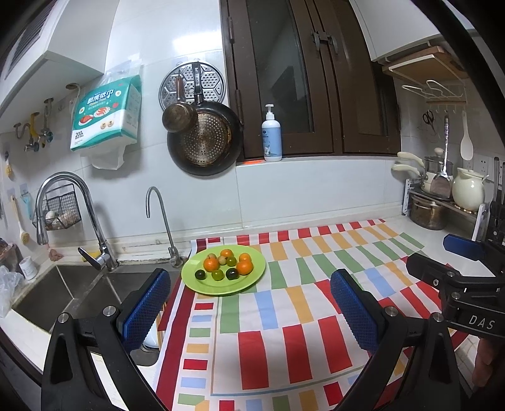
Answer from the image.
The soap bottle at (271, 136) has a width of 6.1 cm.
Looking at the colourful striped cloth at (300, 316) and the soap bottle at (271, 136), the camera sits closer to the colourful striped cloth.
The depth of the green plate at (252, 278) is 43.2 cm.
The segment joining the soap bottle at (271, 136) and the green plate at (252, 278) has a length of 41.8 cm.
